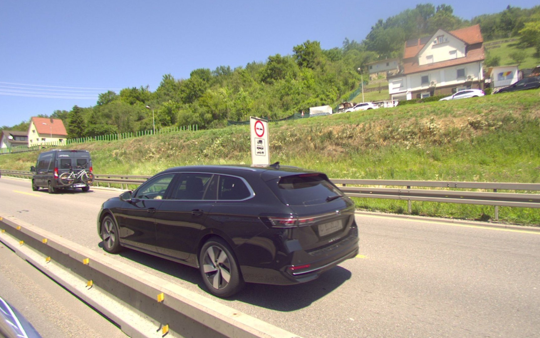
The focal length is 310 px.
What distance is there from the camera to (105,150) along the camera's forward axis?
167 ft

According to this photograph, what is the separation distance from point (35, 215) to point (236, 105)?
5552 centimetres

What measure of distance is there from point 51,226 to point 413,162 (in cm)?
2142

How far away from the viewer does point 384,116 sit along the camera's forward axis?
31.1m

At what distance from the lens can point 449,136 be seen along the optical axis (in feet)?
81.2

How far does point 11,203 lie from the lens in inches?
521

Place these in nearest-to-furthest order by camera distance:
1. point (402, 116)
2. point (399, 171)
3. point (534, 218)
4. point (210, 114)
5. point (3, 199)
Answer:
1. point (534, 218)
2. point (3, 199)
3. point (399, 171)
4. point (402, 116)
5. point (210, 114)

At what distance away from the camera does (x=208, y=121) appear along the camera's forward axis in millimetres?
59588

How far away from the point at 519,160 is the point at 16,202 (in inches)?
1096

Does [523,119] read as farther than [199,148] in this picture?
No

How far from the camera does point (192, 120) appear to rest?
60588 millimetres

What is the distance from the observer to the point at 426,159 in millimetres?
23152

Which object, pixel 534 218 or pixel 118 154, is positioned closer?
pixel 534 218

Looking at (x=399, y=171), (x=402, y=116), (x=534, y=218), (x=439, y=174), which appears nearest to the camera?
(x=534, y=218)

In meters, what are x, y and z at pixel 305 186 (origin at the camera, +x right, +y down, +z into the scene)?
(0.33, 0.16, 2.89)

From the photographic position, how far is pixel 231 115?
62.7m

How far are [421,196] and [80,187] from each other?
1764 cm

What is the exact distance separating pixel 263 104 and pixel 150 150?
2600 cm

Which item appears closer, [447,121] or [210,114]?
[447,121]

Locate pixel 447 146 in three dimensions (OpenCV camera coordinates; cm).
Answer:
(1294, -163, 2306)

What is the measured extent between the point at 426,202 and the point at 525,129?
24974 millimetres

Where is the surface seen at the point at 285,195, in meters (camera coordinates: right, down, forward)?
(0.24, 0.39, 4.73)

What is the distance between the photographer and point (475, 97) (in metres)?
29.7
